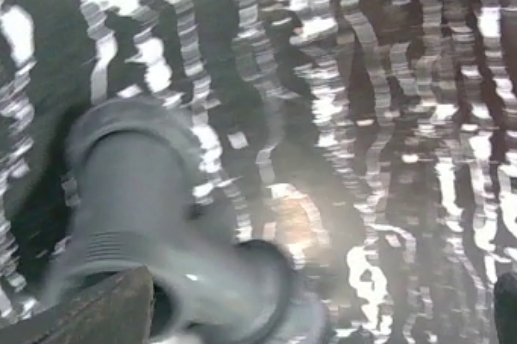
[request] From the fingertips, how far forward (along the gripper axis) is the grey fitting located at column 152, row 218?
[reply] The forward offset of the grey fitting located at column 152, row 218 from the gripper's fingertips along the gripper's pointing direction is 7.6 centimeters.
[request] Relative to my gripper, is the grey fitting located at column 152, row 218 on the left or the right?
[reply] Relative to my fingers, the grey fitting located at column 152, row 218 is on my left.
